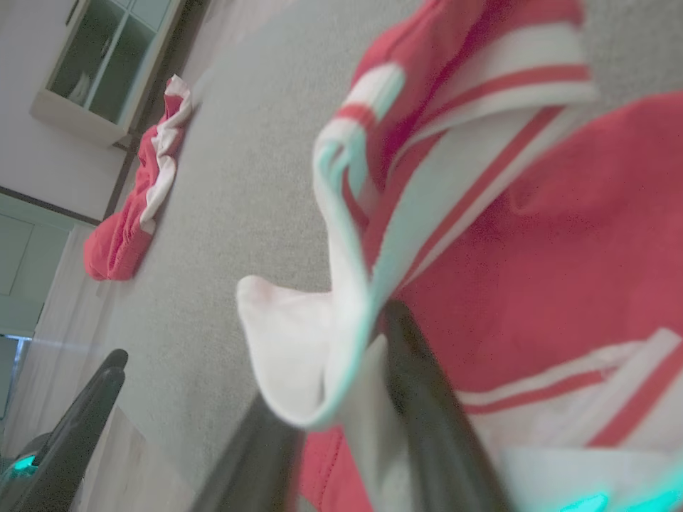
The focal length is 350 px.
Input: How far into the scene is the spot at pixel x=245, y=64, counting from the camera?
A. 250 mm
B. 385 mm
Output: B
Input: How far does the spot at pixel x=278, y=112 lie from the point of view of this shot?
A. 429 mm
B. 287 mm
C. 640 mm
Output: B
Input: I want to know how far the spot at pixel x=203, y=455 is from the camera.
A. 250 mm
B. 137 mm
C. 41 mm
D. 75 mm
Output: A
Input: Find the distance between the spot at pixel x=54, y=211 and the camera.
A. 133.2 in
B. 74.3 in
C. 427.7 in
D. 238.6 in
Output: B
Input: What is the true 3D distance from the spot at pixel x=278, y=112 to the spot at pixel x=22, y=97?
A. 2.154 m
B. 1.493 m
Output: A
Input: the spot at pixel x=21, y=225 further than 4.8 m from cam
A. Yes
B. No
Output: B
